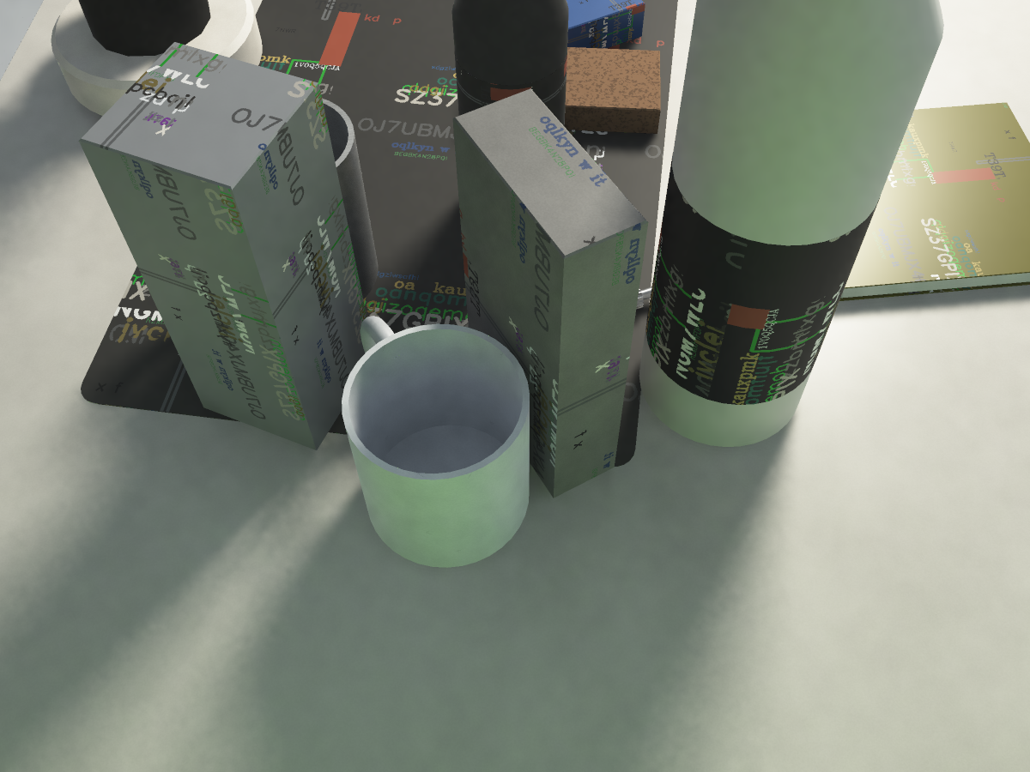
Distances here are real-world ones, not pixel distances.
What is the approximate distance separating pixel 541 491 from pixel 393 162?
0.258 metres

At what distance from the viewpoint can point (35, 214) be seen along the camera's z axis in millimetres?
640

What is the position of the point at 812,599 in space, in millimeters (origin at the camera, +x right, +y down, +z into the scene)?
(142, 102, 491)

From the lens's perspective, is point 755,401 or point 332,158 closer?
point 332,158

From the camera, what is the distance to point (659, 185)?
64.8 cm

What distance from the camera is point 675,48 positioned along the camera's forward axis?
0.727 metres

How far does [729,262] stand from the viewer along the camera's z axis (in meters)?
0.428

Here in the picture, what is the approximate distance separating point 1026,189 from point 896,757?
364mm

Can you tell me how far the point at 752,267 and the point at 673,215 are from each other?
0.141 feet

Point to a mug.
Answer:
(438,428)

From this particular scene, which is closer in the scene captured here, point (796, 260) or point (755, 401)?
point (796, 260)

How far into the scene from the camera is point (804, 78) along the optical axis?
347mm

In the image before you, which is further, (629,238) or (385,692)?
(385,692)

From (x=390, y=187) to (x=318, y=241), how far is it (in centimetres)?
19.6

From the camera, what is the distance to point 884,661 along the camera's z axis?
0.473m

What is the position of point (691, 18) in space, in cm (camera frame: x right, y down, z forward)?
(12.8, -26.7, 74.6)

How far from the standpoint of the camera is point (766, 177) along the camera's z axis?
1.263 feet

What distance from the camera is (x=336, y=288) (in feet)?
1.629
